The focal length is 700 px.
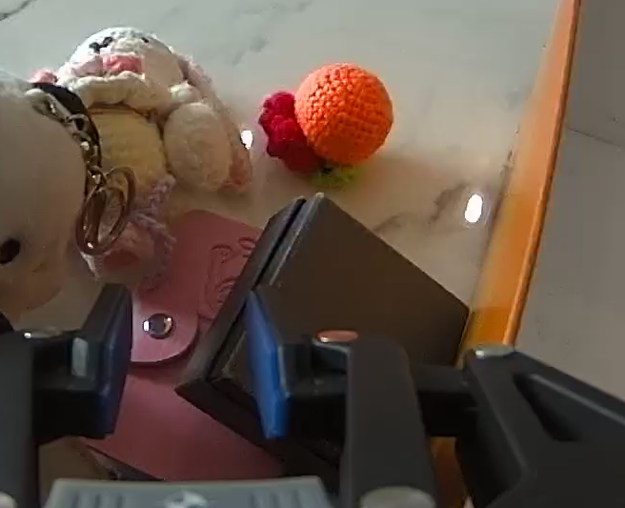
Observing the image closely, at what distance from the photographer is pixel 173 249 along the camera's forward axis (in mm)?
260

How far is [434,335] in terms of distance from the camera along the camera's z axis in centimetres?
23.6

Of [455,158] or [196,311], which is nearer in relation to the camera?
[196,311]

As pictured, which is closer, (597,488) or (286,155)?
(597,488)

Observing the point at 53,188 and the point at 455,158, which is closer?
the point at 53,188

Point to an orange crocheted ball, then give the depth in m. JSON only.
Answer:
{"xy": [341, 115], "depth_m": 0.281}

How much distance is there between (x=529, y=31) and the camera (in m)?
0.371

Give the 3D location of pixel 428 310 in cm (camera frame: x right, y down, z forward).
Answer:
(3.9, 1.9, 23.8)

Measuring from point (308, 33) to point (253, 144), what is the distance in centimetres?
8.2

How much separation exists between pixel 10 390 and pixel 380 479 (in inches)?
1.69

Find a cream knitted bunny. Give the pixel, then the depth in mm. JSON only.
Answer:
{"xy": [146, 101], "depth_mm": 252}

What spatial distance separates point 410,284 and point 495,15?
8.28 inches

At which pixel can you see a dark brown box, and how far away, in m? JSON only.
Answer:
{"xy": [346, 292], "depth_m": 0.222}

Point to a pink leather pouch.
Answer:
(193, 349)

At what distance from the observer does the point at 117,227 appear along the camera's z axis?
231 mm

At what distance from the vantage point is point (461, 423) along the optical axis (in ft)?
0.301

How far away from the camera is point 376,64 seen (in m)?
0.352

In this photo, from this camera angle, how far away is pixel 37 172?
165mm

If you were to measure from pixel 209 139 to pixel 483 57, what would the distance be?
17.1 centimetres

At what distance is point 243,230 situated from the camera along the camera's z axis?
10.60 inches

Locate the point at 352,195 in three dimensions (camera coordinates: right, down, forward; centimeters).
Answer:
(1.7, -2.5, 30.8)
